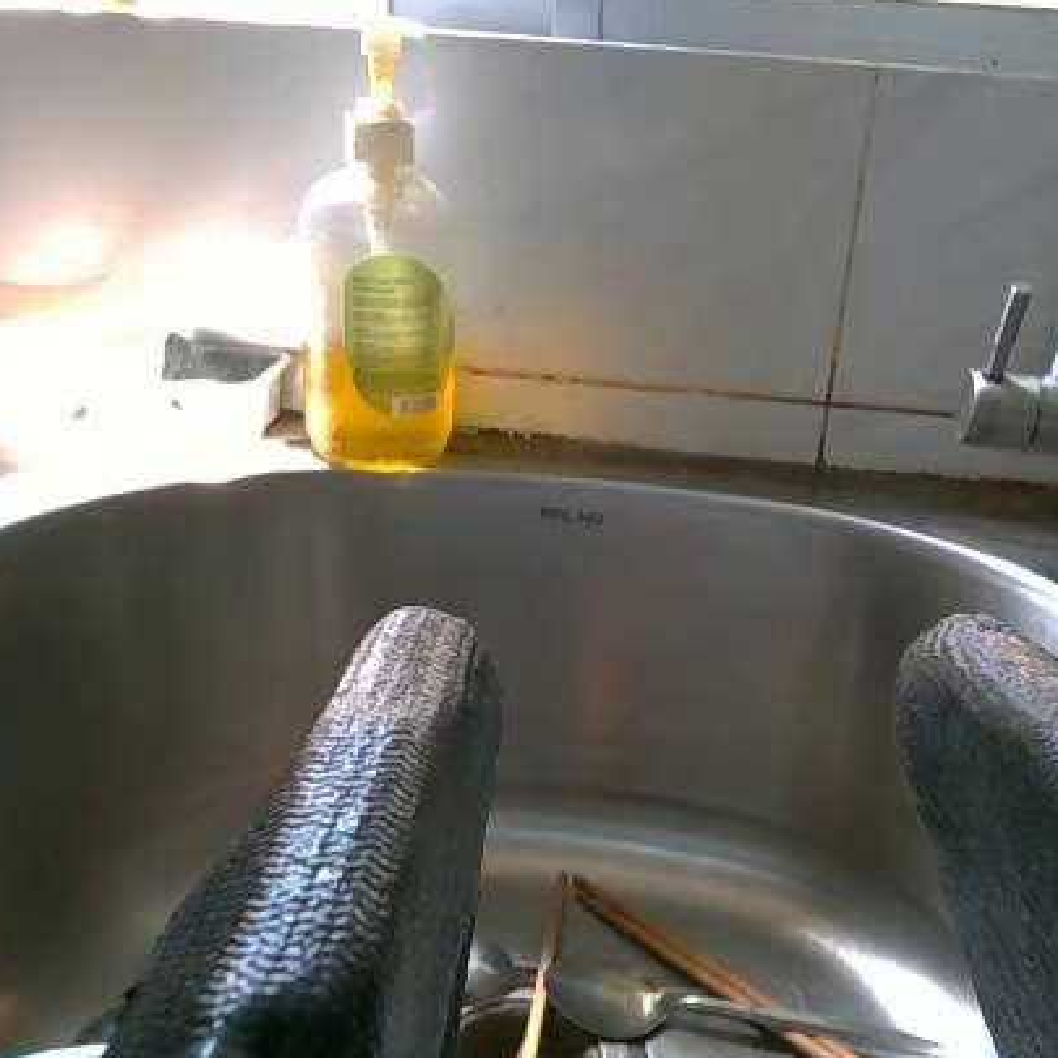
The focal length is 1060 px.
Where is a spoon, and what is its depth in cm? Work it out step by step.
Position in the image: (612, 1001)
Edge pixels: (549, 994), (940, 1045)
Size in pixels = √((940 - 549)² + (1045 - 994)²) = 394 px
Actual size ≈ 16.8 cm
Distance = focal length · actual size / size in pixels = 1060 · 16.8 / 394 = 45.2 cm
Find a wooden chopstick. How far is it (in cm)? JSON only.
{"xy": [636, 928], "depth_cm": 50.6}
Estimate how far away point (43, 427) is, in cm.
48.6
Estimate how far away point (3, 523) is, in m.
0.395
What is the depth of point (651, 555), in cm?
50.2
